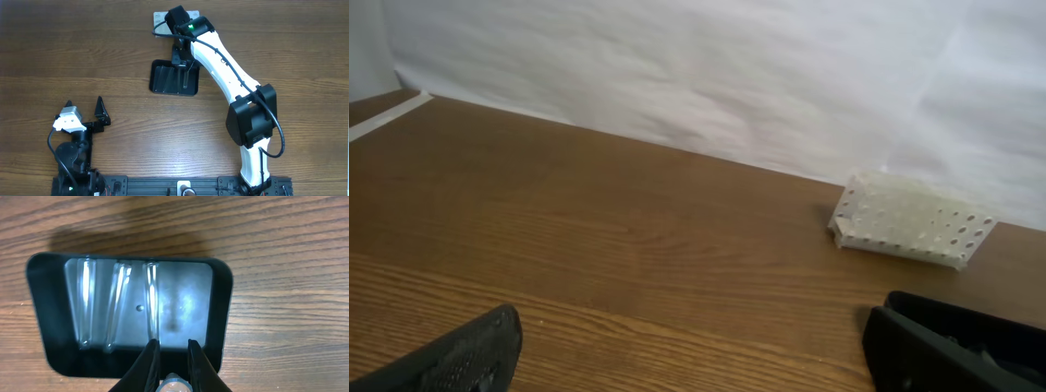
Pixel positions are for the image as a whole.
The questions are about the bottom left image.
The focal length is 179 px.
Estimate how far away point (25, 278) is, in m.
0.20
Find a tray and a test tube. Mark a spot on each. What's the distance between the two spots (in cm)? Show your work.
Tray: pixel (221, 306), depth ~ 18.4 cm
Test tube: pixel (153, 299), depth ~ 20.6 cm
Gap in the image plane ~ 7.3 cm
Depth gap = 20.6 - 18.4 = 2.2 cm
Total distance = sqrt(gap in the image plane**2 + depth gap**2) = sqrt(7.3**2 + 2.2**2) = 7.6 cm
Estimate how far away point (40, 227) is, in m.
0.19
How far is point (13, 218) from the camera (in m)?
0.18
